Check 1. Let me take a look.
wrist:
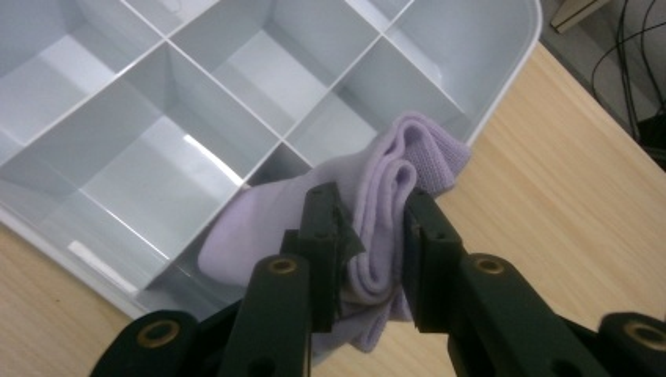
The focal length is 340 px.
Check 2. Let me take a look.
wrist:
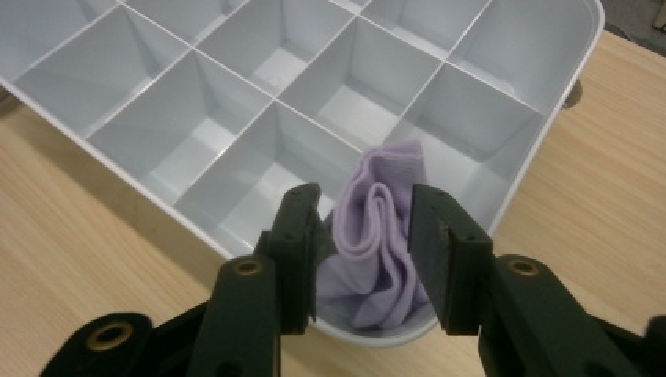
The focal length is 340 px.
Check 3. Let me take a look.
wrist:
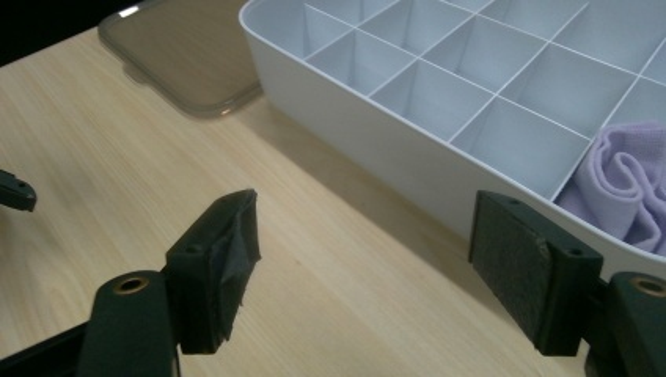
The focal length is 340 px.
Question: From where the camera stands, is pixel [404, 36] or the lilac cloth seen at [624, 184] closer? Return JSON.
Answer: {"value": "lilac cloth seen at [624, 184]"}

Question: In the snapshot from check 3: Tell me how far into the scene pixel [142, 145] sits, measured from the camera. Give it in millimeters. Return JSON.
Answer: {"value_mm": 286}

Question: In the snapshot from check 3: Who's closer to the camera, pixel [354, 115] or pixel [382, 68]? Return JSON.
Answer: {"value": "pixel [354, 115]"}

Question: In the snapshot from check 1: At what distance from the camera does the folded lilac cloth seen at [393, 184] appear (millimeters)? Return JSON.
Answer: {"value_mm": 92}

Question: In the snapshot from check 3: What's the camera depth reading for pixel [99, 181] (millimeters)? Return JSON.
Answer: {"value_mm": 265}

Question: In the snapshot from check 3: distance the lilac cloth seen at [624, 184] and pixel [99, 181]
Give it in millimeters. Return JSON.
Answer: {"value_mm": 338}

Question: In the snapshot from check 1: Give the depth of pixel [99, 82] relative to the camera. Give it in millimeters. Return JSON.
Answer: {"value_mm": 176}

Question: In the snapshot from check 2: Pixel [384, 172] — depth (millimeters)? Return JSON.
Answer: {"value_mm": 153}

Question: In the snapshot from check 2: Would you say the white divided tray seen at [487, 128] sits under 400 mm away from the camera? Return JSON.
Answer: {"value": true}

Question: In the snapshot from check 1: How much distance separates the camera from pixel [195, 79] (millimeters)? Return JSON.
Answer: {"value_mm": 149}

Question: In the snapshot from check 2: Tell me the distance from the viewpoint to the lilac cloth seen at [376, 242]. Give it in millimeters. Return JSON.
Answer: {"value_mm": 136}

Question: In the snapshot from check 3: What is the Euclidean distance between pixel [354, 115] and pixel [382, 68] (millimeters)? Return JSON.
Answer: {"value_mm": 91}

